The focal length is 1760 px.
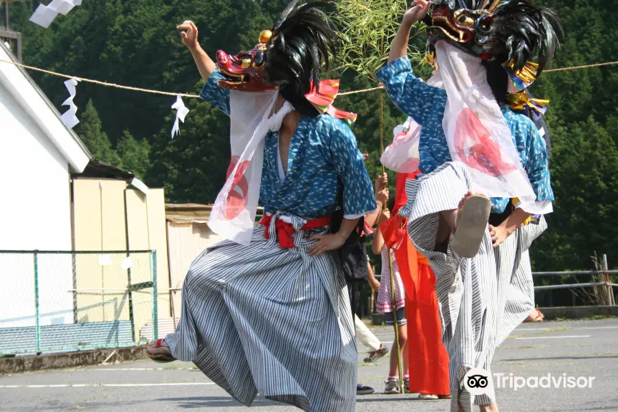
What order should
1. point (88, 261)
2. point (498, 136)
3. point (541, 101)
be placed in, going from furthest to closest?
point (88, 261)
point (541, 101)
point (498, 136)

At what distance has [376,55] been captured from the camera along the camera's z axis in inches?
550

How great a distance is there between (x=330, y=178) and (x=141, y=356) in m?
15.2

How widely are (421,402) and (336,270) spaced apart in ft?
10.1

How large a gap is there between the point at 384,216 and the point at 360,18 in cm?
156

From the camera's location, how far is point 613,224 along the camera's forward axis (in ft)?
232

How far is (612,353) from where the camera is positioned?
17682 millimetres

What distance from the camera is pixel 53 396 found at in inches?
576

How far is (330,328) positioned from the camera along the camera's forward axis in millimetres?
9358

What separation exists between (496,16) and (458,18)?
24 cm

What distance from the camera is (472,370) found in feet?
27.9

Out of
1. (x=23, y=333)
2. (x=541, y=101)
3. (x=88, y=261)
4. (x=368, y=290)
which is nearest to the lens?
(x=541, y=101)

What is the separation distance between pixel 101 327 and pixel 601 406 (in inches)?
573

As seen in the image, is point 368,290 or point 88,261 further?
point 368,290

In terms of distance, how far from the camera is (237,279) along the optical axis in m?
9.37

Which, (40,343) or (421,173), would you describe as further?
(40,343)

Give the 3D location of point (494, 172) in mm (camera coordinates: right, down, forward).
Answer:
(944, -173, 8924)

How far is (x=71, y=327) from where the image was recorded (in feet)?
75.2

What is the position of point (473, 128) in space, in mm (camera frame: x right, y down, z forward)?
(845, -397, 9020)

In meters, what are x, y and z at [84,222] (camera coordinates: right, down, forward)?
(-4.39, 0.33, 34.26)

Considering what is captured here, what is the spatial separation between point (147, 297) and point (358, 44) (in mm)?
15092

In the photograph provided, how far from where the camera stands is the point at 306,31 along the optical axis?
32.1 ft

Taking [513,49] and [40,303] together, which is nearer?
[513,49]
